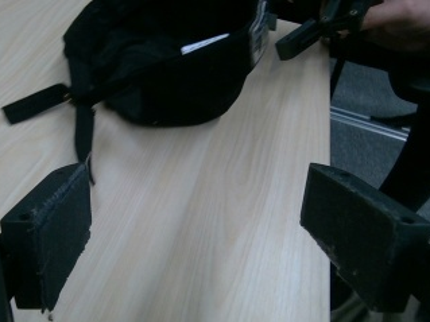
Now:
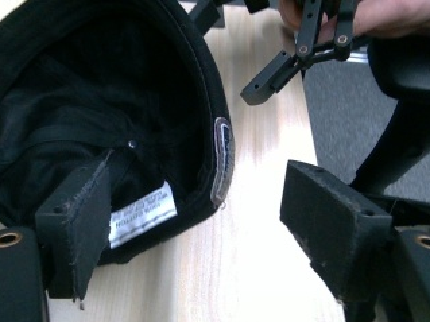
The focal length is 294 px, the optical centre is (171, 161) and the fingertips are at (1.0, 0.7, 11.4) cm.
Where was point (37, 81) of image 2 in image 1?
[134, 26]
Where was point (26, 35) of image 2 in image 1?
out of view
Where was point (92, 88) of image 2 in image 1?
[169, 39]
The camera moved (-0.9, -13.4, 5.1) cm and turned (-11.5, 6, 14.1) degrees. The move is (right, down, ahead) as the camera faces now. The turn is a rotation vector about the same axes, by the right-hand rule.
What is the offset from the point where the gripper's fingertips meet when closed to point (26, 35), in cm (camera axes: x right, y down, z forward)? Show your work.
Same point in image 1: out of view, so can't triangulate
Estimated depth ≈ 21.4 cm
Right of the camera ≈ -10.7 cm
Down from the camera ≈ -9.3 cm
From the fingertips = (right, down, depth) − fingertips = (-10.7, -9.3, 21.4) − (1.0, 0.7, 11.4) = (-11.7, -10.0, 10.0) cm
Between the fingers? no
